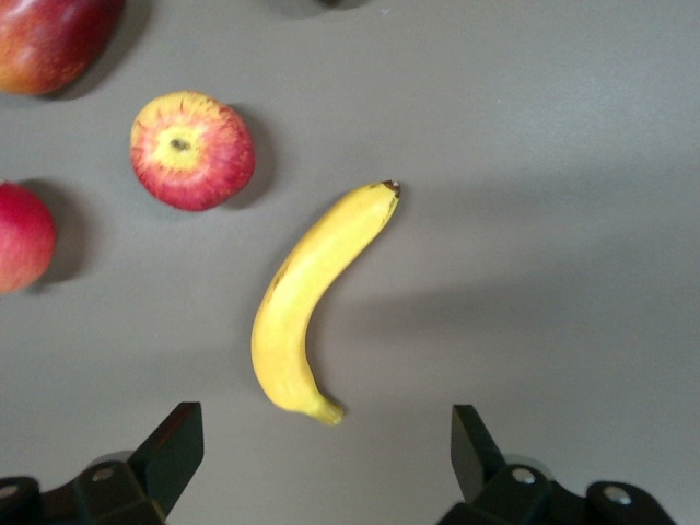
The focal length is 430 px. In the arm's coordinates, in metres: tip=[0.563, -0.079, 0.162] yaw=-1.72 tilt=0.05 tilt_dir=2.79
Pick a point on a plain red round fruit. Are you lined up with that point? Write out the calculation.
Plain red round fruit: pixel (27, 229)
Where the gripper would land: (342, 316)
Offset right in the image ≈ -0.203 m
Offset up in the image ≈ 0.075 m
Image right, in the arm's axes = (cos(yaw), sin(yaw)) = (cos(-1.72), sin(-1.72)) = (-0.149, -0.989)
Image up, in the arm's axes = (-sin(yaw), cos(yaw)) = (0.989, -0.149)
Move = offset right × image right + offset up × image up = -0.203 × (-0.149, -0.989) + 0.075 × (0.989, -0.149) = (0.104, 0.190) m
Goal = tip + move = (0.563, -0.079) + (0.104, 0.190) = (0.667, 0.111) m
Distance to move = √(0.104² + 0.190²) = 0.217 m
Lined up (within 0.02 m)? 0.217 ≥ 0.02, so no
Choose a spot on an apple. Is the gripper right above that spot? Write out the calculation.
Apple: pixel (193, 153)
Where the gripper would land: (342, 316)
Offset right in the image ≈ -0.084 m
Offset up in the image ≈ 0.118 m
Image right, in the arm's axes = (cos(yaw), sin(yaw)) = (cos(-1.72), sin(-1.72)) = (-0.149, -0.989)
Image up, in the arm's axes = (-sin(yaw), cos(yaw)) = (0.989, -0.149)
Move = offset right × image right + offset up × image up = -0.084 × (-0.149, -0.989) + 0.118 × (0.989, -0.149) = (0.129, 0.065) m
Goal = tip + move = (0.563, -0.079) + (0.129, 0.065) = (0.692, -0.014) m
Distance to move = √(0.129² + 0.065²) = 0.144 m
Lined up (within 0.02 m)? 0.144 ≥ 0.02, so no
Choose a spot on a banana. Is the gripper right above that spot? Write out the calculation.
Banana: pixel (356, 219)
Where the gripper would land: (342, 316)
Offset right in the image ≈ 0.012 m
Offset up in the image ≈ 0.076 m
Image right, in the arm's axes = (cos(yaw), sin(yaw)) = (cos(-1.72), sin(-1.72)) = (-0.149, -0.989)
Image up, in the arm's axes = (-sin(yaw), cos(yaw)) = (0.989, -0.149)
Move = offset right × image right + offset up × image up = 0.012 × (-0.149, -0.989) + 0.076 × (0.989, -0.149) = (0.073, -0.023) m
Goal = tip + move = (0.563, -0.079) + (0.073, -0.023) = (0.636, -0.102) m
Distance to move = √(0.073² + (-0.023)²) = 0.077 m
Lined up (within 0.02 m)? 0.077 ≥ 0.02, so no
